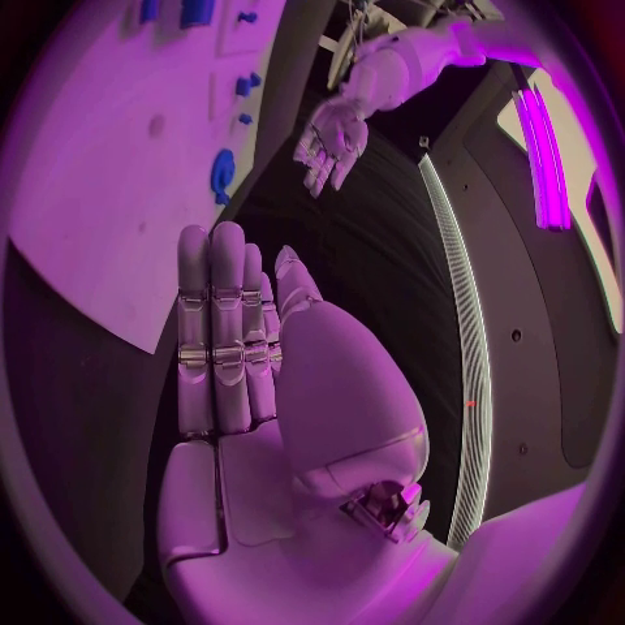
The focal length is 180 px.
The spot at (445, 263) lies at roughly 155 cm from the camera.
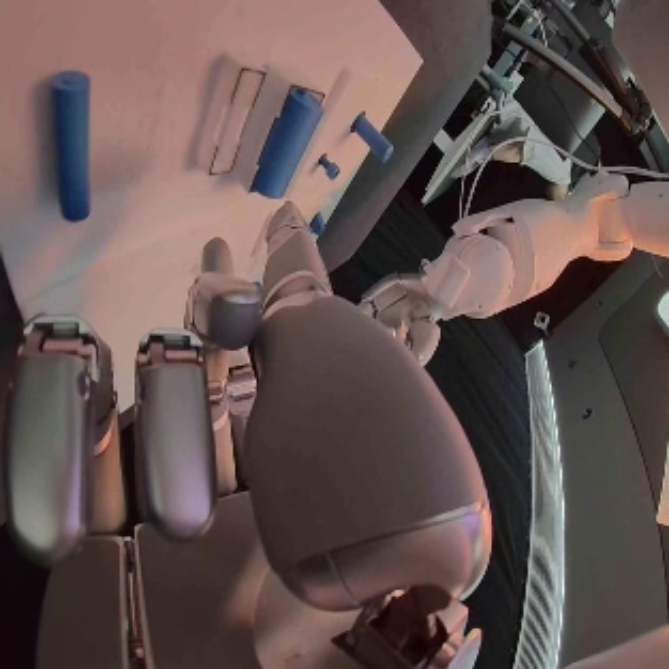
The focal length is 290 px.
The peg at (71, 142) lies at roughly 6 cm from the camera.
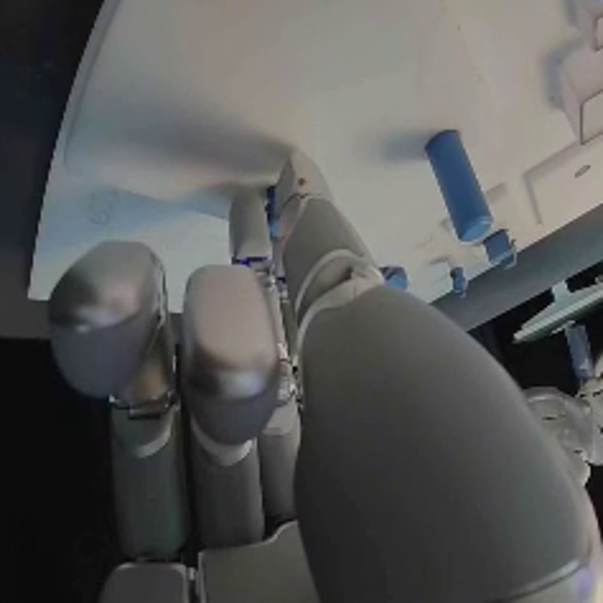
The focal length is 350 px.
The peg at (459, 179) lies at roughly 12 cm from the camera.
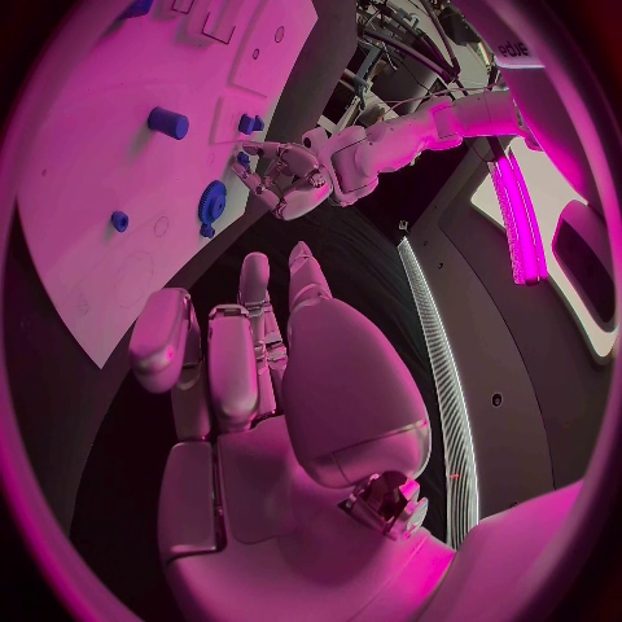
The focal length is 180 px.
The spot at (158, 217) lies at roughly 15 cm from the camera.
